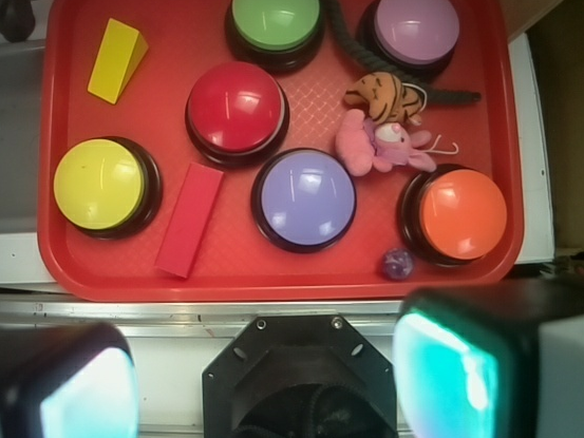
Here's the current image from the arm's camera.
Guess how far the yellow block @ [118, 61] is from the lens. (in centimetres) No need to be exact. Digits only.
28
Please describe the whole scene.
A red tray holds several round, colourful buttons with dark bases, along with a yellow wedge, a red block and small soft toys. A dark cord and a small shiny purple ball are also on the tray. Parts of a gripper with a teal glow show at the bottom of the view.
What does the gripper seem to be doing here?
It seems to be positioned over a tray of mixed objects, perhaps to press a button or pick something up.
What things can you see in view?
Tray, round buttons, blocks, small plush toys, dark cord, shiny purple ball, gripper
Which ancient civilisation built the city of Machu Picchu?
The Inca civilisation built Machu Picchu in the 15th century.
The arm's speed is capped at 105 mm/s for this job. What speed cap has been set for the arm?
105 mm/s
